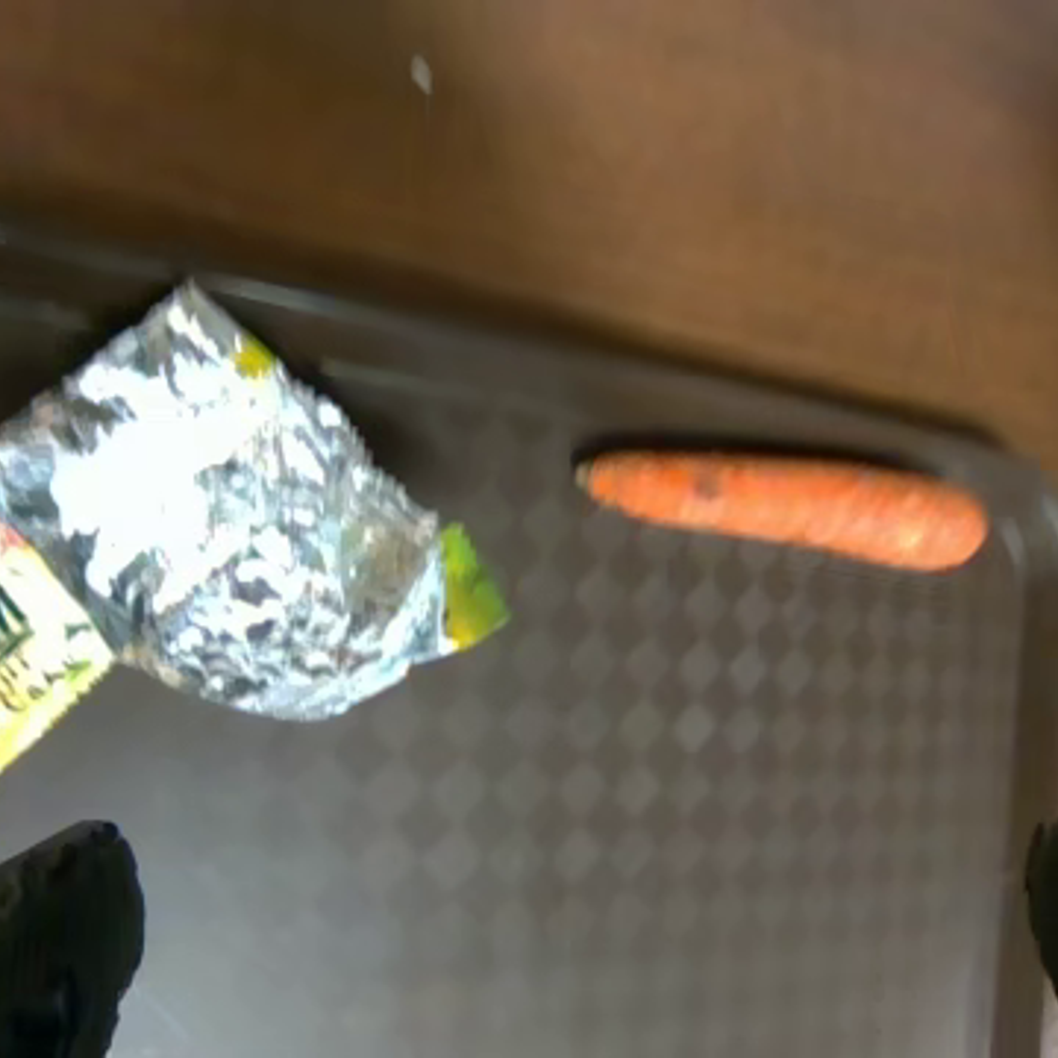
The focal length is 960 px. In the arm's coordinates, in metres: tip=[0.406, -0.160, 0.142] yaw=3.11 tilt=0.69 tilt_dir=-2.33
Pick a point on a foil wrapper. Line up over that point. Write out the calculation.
Foil wrapper: at (195, 495)
Spot straight below the gripper: (290, 707)
Offset right in the picture ≈ -0.020 m
Offset up in the picture ≈ 0.044 m
Picture right, in the arm's axes = (cos(yaw), sin(yaw)) = (cos(3.11), sin(3.11)) = (-1.000, 0.032)
Picture up, in the arm's axes = (-sin(yaw), cos(yaw)) = (-0.032, -1.000)
Move = offset right · picture right + offset up · picture up = -0.020 · (-1.000, 0.032) + 0.044 · (-0.032, -1.000) = (0.019, -0.045) m
Target = tip + move = (0.406, -0.160) + (0.019, -0.045) = (0.425, -0.205) m
Distance to move = √(0.019² + (-0.045)²) = 0.049 m
Lined up before the move (within 0.02 m)? 0.049 ≥ 0.02, so no
